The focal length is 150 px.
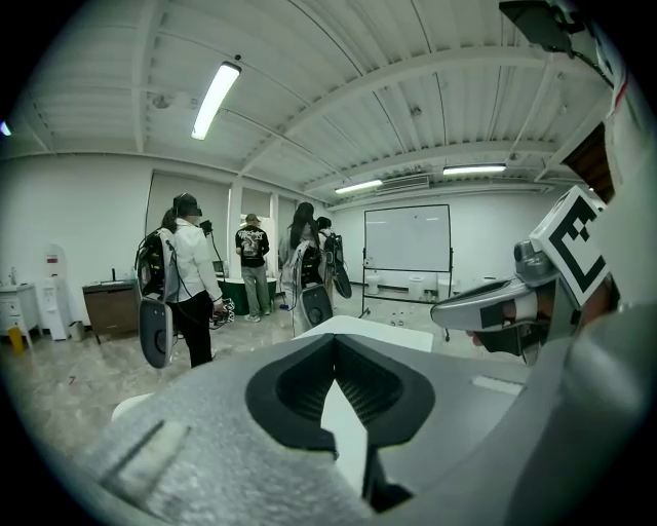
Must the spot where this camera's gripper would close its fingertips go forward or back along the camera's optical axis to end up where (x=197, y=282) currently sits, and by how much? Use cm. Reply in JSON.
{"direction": "forward", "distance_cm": 69.3}

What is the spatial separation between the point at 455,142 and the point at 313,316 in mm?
3192

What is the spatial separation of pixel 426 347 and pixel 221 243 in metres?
3.355

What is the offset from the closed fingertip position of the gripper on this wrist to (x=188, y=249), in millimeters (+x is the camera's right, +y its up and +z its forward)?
(-850, 118, 624)

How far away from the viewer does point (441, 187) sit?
2.868m

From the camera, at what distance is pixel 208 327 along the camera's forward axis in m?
0.892

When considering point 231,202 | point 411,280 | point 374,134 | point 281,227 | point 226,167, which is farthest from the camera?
point 281,227

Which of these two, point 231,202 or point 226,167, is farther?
point 231,202

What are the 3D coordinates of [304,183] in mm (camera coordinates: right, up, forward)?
(-662, 1949, 3693)

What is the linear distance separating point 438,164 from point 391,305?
293.9 centimetres

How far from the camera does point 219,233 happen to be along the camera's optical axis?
2.591 m

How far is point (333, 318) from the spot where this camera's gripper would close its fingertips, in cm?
113.3

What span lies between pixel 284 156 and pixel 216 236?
77.07 inches

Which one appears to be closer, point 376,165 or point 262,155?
point 262,155

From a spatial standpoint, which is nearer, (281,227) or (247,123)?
(247,123)

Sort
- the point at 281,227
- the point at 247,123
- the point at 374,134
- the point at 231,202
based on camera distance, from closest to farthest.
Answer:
the point at 247,123 < the point at 374,134 < the point at 231,202 < the point at 281,227

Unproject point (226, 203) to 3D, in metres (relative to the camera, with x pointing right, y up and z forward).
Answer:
(-2.053, 1.108, 2.645)

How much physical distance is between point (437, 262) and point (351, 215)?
302.7cm

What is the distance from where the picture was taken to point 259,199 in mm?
3158

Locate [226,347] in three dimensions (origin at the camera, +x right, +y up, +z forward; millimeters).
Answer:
(-1181, -998, 1437)

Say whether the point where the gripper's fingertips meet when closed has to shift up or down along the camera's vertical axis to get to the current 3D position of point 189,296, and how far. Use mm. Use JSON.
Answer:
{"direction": "down", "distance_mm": 172}

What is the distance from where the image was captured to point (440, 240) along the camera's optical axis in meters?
1.698

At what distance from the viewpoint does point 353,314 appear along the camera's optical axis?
2.468 meters

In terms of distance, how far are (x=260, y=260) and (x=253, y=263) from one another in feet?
0.381

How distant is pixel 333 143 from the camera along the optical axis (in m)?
2.130

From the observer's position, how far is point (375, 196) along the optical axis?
12.304ft

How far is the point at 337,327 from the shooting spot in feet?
3.463
